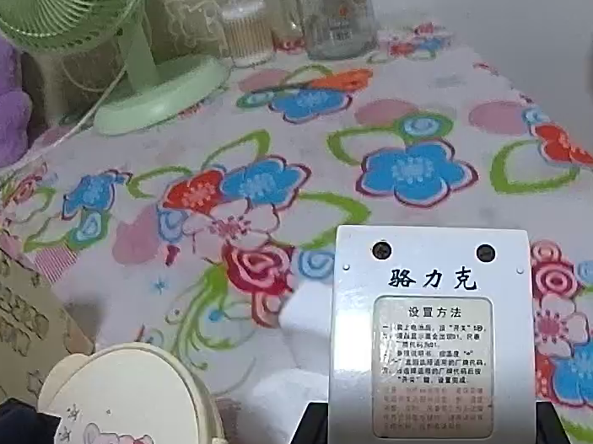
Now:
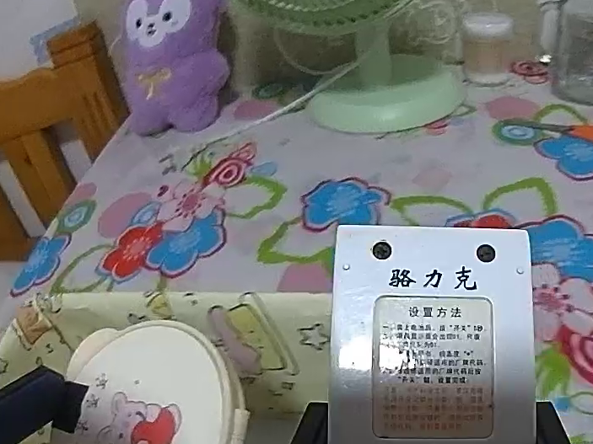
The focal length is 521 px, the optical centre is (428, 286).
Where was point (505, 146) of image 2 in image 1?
[243, 111]
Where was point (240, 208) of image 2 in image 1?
[23, 215]
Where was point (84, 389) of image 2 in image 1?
moved
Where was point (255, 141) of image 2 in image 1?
[48, 159]
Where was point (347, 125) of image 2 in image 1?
[117, 128]
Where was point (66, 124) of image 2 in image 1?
out of view
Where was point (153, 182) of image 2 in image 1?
out of view
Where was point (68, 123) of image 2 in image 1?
out of view
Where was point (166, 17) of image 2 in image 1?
out of view
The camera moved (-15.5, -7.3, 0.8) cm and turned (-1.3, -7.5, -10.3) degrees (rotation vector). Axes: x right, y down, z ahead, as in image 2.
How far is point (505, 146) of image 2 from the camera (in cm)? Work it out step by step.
Same point in image 1: (243, 111)
Lens distortion: too large to triangulate
Depth by eye ≈ 46.4 cm
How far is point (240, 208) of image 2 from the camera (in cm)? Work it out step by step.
Same point in image 1: (23, 215)
Lens distortion: too large to triangulate
Depth by eye ≈ 41.8 cm
